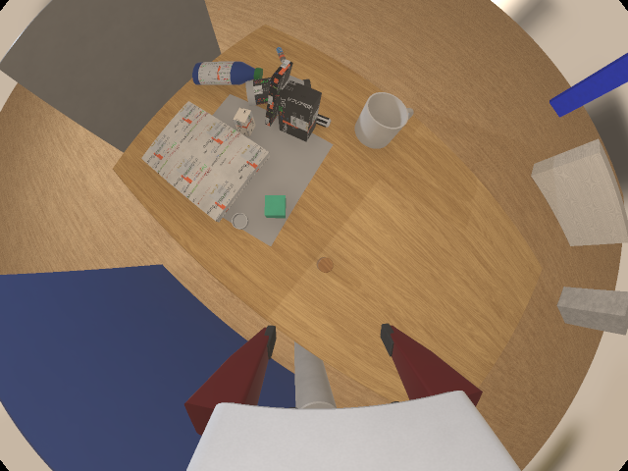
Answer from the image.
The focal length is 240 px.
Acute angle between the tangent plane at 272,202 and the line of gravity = 90 deg
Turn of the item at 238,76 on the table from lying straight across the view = 8 deg
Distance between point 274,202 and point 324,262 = 13.6 cm
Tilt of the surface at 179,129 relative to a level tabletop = 0 deg
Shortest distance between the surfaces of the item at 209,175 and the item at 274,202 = 5.0 cm
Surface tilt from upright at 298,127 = 0 deg
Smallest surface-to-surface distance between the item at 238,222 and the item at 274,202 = 3.5 cm
